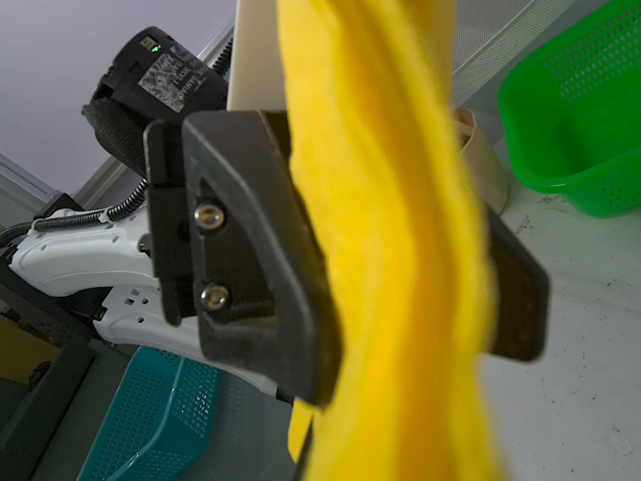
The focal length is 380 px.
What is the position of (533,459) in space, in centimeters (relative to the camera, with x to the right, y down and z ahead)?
(18.6, 17.5, 33.0)

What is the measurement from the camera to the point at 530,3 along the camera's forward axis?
0.38 m

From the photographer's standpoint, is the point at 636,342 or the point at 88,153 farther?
the point at 88,153

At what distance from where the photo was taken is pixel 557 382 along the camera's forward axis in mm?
344

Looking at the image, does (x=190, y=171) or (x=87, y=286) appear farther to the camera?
(x=87, y=286)

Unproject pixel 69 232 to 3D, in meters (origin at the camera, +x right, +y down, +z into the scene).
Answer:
(-0.220, -0.009, 0.356)

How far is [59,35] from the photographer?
52.5 centimetres

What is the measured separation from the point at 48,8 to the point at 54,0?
0.53 inches

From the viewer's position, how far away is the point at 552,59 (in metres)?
0.47

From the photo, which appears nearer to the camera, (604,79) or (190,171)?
(190,171)

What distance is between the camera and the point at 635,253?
0.35 meters

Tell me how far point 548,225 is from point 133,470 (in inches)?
27.41

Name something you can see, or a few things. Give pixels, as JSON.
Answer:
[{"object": "teal basket", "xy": [150, 443]}]

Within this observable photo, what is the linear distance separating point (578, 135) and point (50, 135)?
2.509 ft

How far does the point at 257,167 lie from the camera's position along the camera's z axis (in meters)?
0.08

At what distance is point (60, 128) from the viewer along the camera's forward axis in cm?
59.1

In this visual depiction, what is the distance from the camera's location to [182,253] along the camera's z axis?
13.7cm

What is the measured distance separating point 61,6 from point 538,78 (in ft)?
2.16
